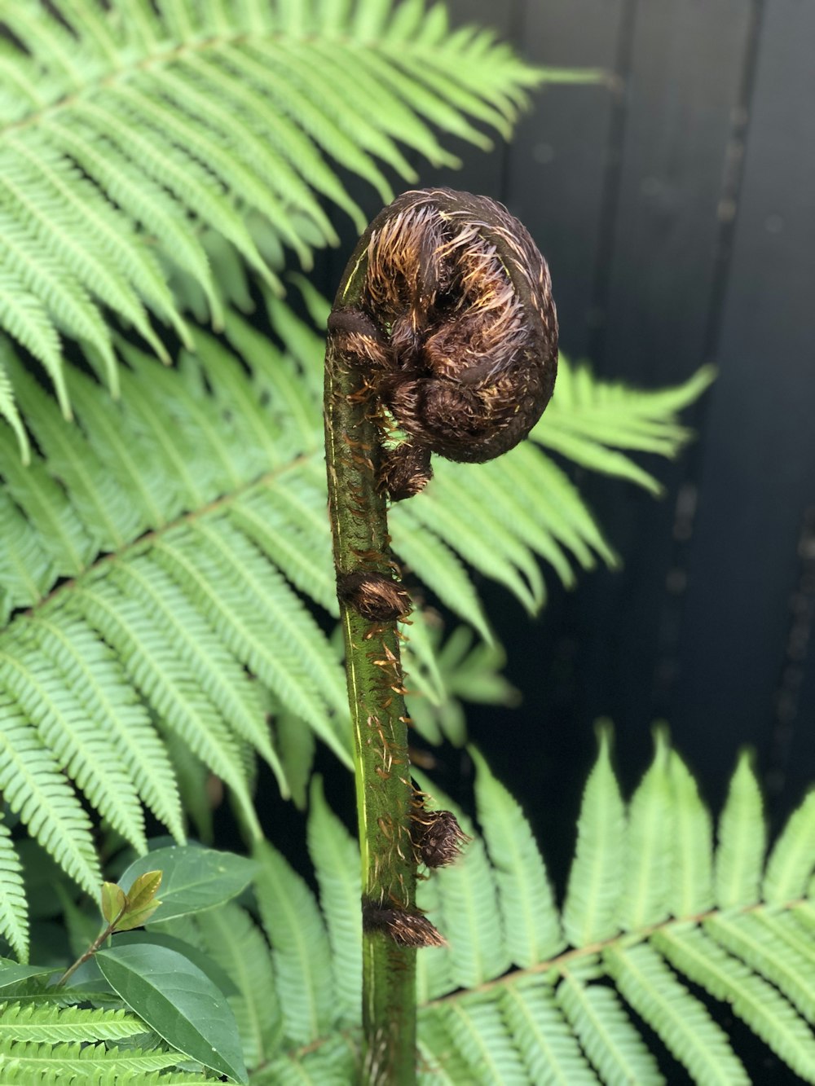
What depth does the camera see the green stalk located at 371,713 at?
about 36.9 cm

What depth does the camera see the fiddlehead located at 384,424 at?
about 35.1 cm

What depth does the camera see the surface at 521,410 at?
about 33.0 cm

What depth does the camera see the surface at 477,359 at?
about 32.4 cm

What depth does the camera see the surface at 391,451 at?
about 35.2 cm

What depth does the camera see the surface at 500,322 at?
about 32.4 cm

